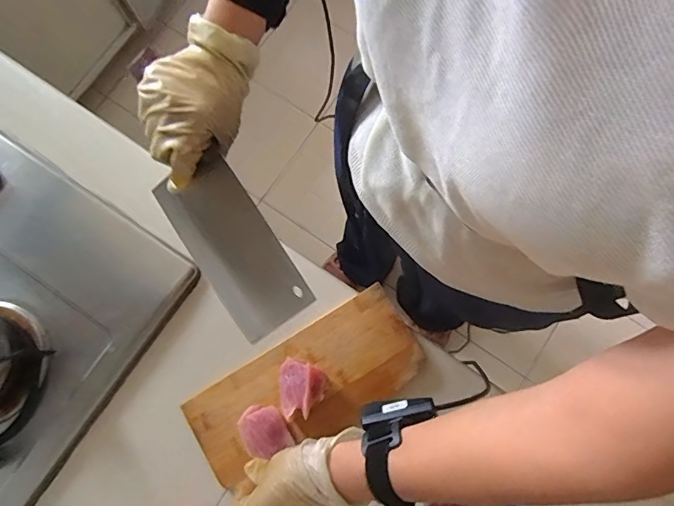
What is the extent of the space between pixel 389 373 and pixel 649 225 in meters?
0.407

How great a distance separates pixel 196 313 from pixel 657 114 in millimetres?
531

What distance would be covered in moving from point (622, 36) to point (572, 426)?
214 mm

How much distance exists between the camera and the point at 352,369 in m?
0.563

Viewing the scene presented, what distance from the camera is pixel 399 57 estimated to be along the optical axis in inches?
10.65

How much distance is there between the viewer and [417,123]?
29.7 centimetres

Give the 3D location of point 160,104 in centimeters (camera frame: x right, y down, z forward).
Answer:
(-15.6, -13.1, 42.4)

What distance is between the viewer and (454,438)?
1.112 feet

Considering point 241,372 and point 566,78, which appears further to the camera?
point 241,372

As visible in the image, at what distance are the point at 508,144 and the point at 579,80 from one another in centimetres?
4.1

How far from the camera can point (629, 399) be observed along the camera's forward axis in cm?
25.0

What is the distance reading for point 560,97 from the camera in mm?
195

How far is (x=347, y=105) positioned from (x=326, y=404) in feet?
1.104

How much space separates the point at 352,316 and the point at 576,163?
403 mm

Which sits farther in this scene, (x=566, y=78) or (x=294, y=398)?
(x=294, y=398)

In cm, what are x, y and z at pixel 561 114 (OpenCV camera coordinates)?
(9.4, -5.8, 19.7)

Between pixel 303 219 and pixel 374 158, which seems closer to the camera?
pixel 374 158

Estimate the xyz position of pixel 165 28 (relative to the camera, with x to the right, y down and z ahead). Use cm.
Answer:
(-53.1, -69.4, 148.7)

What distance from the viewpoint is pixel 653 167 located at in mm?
179

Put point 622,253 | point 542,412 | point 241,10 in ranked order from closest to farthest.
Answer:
point 622,253 < point 542,412 < point 241,10

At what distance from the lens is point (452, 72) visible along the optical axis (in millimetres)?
242

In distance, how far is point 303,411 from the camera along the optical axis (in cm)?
52.6

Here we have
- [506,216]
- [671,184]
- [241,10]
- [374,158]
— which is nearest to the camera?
[671,184]
